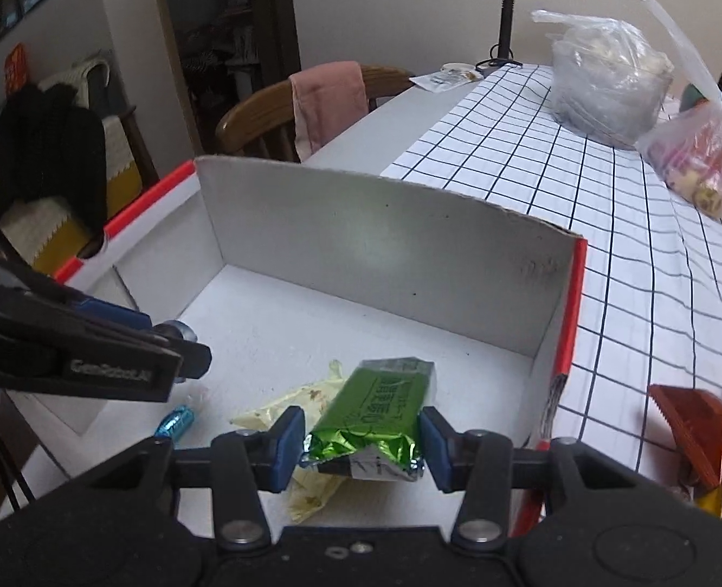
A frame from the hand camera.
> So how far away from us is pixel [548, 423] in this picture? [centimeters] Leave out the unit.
13.1
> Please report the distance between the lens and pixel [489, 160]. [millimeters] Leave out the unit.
472
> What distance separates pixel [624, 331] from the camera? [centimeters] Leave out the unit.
27.5
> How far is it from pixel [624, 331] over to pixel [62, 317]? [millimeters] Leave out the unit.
352
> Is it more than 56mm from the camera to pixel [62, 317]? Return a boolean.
true
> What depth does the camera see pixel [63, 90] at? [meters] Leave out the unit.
1.175
